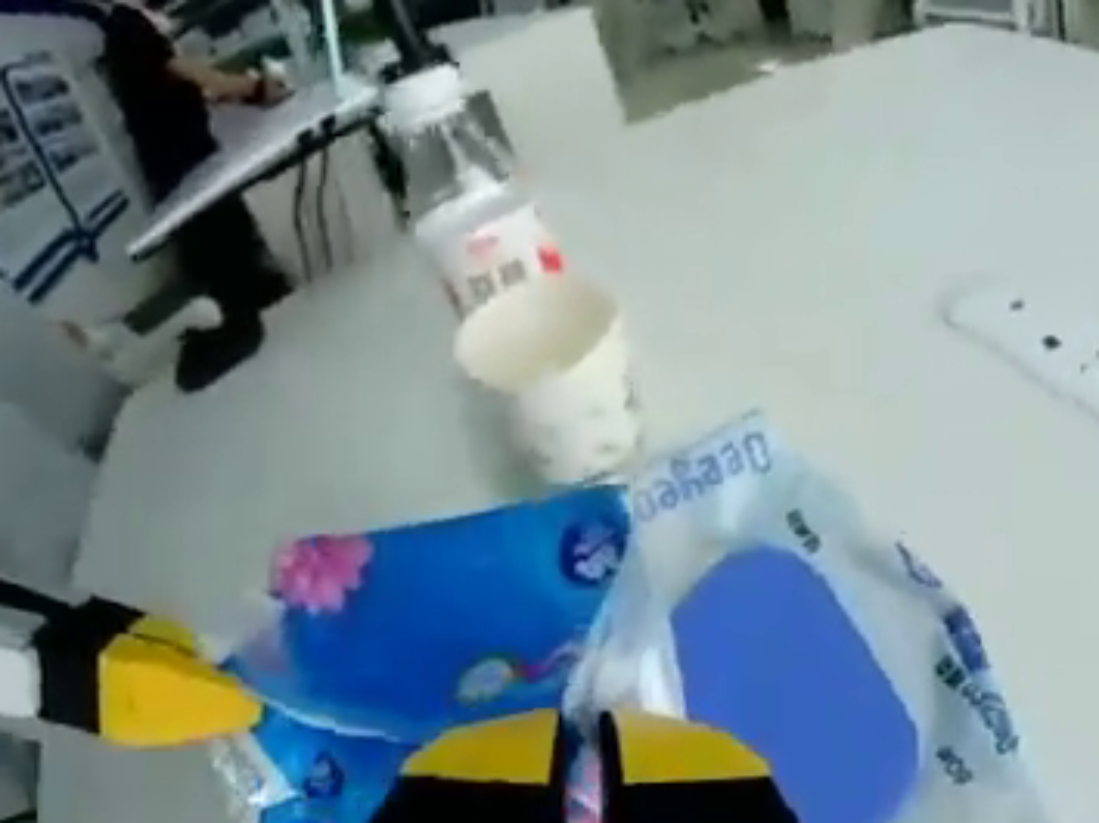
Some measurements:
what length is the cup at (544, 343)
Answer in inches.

about 3.4 inches

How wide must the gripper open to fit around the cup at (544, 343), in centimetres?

about 5.2 centimetres

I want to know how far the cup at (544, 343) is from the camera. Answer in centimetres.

about 25.1 centimetres

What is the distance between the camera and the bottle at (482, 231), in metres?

about 0.265 metres

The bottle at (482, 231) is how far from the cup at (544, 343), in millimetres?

about 57 millimetres

